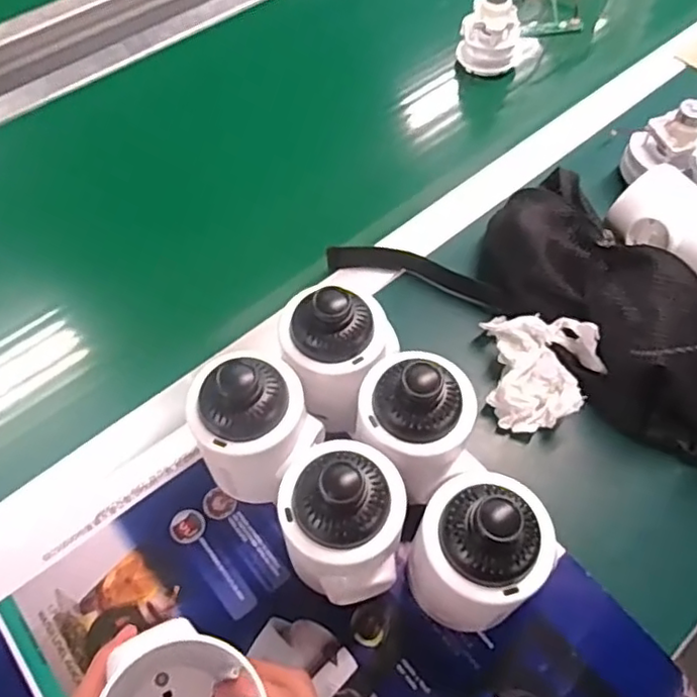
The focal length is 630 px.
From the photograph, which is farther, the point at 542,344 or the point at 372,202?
the point at 372,202

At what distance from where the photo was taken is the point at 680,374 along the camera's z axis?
18.73 inches

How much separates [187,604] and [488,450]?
0.804ft

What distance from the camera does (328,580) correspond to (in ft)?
1.258

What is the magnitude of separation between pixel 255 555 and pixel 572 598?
0.719ft

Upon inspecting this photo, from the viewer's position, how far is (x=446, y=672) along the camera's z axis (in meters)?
0.404

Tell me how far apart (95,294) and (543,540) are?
1.843 ft

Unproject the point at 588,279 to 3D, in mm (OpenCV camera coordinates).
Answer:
(189, -55, 499)

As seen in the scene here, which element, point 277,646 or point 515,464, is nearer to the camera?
point 277,646

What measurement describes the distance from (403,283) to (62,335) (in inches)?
15.48

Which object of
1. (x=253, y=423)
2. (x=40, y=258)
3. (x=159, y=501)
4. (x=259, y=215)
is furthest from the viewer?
(x=259, y=215)

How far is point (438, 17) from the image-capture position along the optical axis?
0.839 m

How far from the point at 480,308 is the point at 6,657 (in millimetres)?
437

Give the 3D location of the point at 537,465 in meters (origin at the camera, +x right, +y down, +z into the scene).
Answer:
(0.146, 0.090, 0.487)

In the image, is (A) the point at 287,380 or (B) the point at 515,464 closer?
(A) the point at 287,380

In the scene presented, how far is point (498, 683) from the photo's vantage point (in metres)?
0.402

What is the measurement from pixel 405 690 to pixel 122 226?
1.816ft

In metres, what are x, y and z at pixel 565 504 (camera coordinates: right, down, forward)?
(0.163, 0.118, 0.477)

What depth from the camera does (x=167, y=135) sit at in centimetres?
71.1

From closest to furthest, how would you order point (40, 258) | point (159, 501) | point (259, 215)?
point (159, 501) → point (40, 258) → point (259, 215)

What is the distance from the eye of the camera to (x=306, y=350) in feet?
1.382

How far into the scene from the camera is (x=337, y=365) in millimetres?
420

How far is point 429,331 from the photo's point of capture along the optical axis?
21.46 inches
